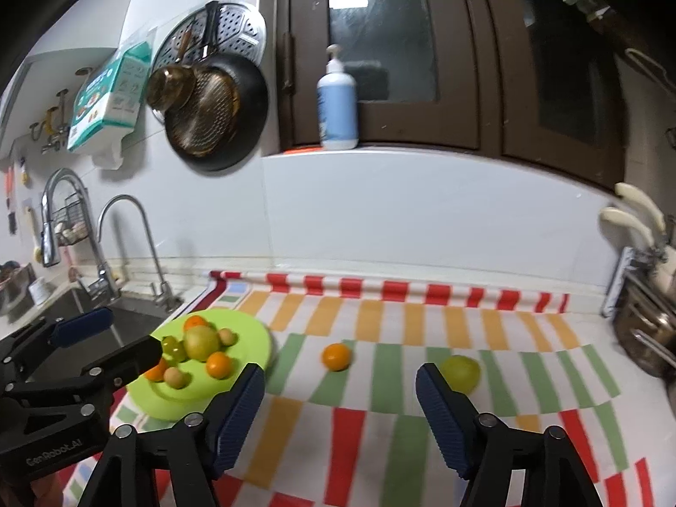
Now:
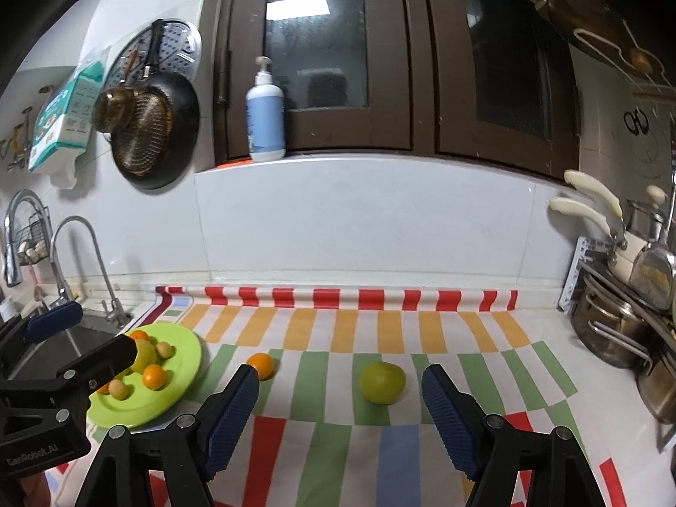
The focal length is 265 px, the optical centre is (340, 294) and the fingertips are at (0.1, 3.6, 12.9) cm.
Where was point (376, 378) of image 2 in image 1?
[458, 371]
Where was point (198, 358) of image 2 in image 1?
[268, 346]
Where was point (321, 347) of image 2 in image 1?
[393, 339]
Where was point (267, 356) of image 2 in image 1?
[342, 347]
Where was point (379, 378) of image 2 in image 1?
[461, 371]
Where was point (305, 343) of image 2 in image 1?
[376, 335]
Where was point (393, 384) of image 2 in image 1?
[474, 377]
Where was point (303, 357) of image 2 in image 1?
[377, 349]
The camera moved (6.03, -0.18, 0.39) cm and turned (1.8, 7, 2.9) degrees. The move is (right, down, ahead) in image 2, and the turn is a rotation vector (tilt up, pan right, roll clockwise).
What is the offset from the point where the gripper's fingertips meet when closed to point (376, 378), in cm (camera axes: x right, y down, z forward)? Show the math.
Same point in image 1: (458, 371)
Lens distortion: too large to triangulate
Depth by eye ≈ 26.4 cm
Right of the camera ≈ 3.8 cm
Down from the camera ≈ 8.7 cm
From the fingertips = (right, down, depth) - fingertips = (3.8, 8.7, 26.4) - (0.1, 3.6, 12.9) = (3.7, 5.1, 13.5) cm
Is that point where the fingertips would close? no
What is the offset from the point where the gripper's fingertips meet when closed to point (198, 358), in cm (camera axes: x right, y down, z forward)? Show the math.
Same point in image 1: (268, 346)
Lens distortion: too large to triangulate
Depth by eye ≈ 31.2 cm
Right of the camera ≈ -19.0 cm
Down from the camera ≈ 8.5 cm
From the fingertips = (right, down, depth) - fingertips = (-19.0, 8.5, 31.2) - (0.1, 3.6, 12.9) = (-19.1, 4.9, 18.3) cm
Is that point where the fingertips would close? no
